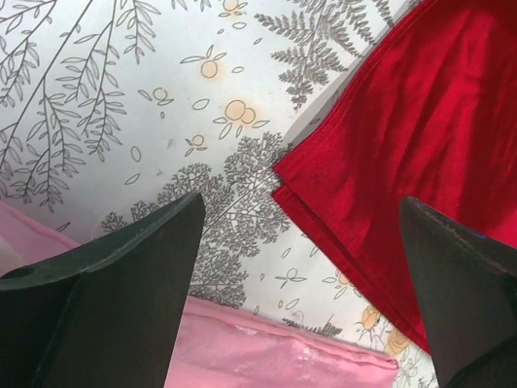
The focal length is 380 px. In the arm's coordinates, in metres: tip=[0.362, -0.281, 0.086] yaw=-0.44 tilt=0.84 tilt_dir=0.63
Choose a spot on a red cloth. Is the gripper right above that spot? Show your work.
Red cloth: at (457, 118)
Spot straight below the gripper: (244, 173)
Offset right in the picture ~ 0.155 m
Offset up in the picture ~ 0.025 m
Picture right, in the arm's axes = (cos(yaw), sin(yaw)) = (cos(-0.44), sin(-0.44)) = (0.905, -0.426)
Picture up, in the arm's axes = (-sin(yaw), cos(yaw)) = (0.426, 0.905)
Move = offset right * picture right + offset up * picture up = 0.155 * (0.905, -0.426) + 0.025 * (0.426, 0.905) = (0.151, -0.043) m
New position = tip + move = (0.362, -0.281) + (0.151, -0.043) = (0.513, -0.324) m
Distance to move = sqrt(0.151**2 + (-0.043)**2) = 0.157 m
Lined up (within 0.02 m)? 0.157 >= 0.02, so no
